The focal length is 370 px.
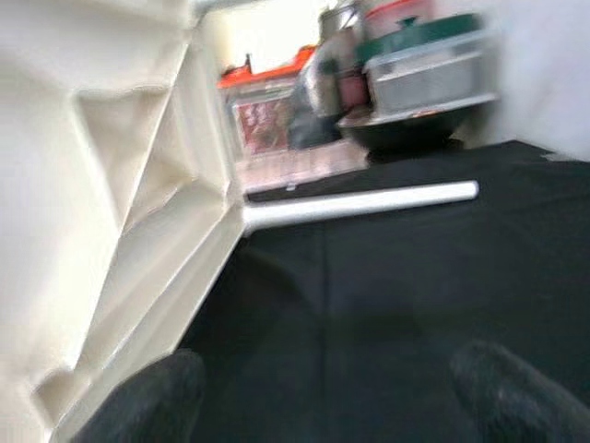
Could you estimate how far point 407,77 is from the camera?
2.674ft

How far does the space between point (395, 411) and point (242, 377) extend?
13.1 centimetres

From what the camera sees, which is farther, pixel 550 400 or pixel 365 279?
pixel 365 279

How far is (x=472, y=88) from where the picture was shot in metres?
0.806

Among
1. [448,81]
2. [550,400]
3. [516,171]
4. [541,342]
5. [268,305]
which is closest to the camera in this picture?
[550,400]

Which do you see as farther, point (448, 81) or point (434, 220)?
point (448, 81)

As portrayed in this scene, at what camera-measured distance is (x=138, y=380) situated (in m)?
0.076

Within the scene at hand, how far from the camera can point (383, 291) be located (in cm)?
39.1

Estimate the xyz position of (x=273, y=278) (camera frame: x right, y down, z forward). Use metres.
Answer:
(-0.026, 0.073, 0.451)

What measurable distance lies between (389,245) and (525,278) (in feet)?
0.487

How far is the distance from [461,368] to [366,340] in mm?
266

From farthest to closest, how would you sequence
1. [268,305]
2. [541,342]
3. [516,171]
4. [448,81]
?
[448,81], [516,171], [268,305], [541,342]

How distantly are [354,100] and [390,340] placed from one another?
32.11 inches

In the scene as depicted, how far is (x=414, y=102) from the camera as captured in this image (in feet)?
2.732

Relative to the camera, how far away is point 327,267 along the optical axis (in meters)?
0.448

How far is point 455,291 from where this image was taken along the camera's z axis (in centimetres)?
36.6

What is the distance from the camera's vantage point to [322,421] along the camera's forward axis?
0.272 m

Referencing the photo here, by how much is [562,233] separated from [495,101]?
1.650 feet

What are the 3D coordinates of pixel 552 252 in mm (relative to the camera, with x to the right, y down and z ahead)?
(264, 36, 382)

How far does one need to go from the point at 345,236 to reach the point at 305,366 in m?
0.212

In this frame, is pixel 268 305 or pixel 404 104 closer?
pixel 268 305

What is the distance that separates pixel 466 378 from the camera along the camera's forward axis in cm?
8.2

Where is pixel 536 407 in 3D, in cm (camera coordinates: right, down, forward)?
(4.3, 3.4, 6.7)
